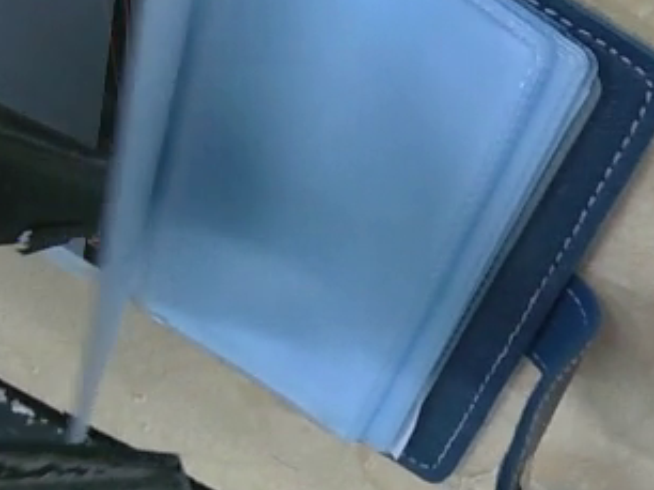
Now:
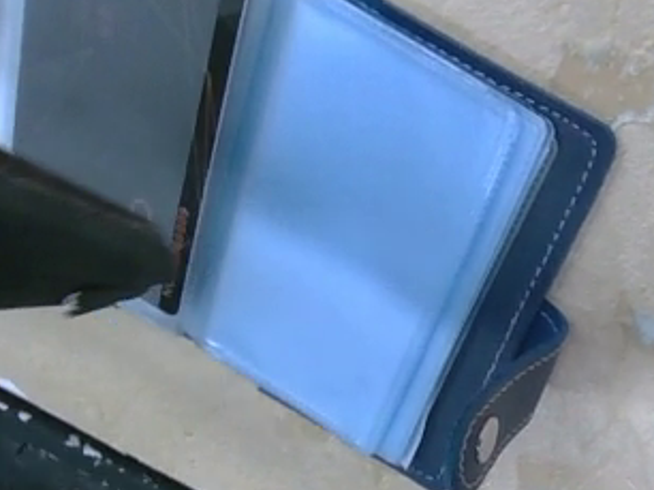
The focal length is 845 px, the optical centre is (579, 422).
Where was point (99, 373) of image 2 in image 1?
[22, 321]
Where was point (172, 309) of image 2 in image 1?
[98, 261]
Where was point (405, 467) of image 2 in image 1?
[395, 455]
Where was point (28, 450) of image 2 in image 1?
out of view
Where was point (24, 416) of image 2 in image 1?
out of view
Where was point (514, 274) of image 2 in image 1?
[537, 246]
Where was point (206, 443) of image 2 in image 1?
[158, 407]
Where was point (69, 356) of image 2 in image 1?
out of view
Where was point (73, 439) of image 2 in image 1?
out of view
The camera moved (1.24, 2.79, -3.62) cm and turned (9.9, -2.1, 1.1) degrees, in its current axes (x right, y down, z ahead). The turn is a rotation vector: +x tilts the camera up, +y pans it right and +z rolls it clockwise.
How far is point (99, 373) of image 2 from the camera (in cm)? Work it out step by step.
Same point in image 1: (22, 321)
Lens distortion: too large to triangulate
Estimated depth: about 24.5 cm
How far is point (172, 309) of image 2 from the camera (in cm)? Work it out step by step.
Same point in image 1: (98, 261)
Lens distortion: small
Without the rotation = (98, 261) rotated by (-9.9, 2.1, -1.1) degrees = (144, 419)
Disparity in y = 419 - 309 = 110 px
Pixels from centre = 419 - 422 = -3 px
Depth = (focal length * move down - pixels from centre * move ahead) / disparity = (845 * 2.79 - (-3) * (-3.62)) / 110 = (2357.55 - 10.86) / 110 = 2346.69 / 110 = 21.3 cm
